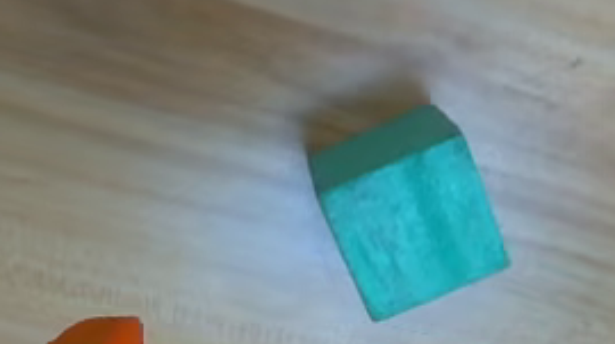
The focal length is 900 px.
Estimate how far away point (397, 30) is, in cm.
25.4
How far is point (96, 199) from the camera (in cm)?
26.3
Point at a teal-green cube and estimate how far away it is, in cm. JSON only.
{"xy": [399, 190], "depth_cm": 22.9}
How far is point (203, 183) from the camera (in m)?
0.265
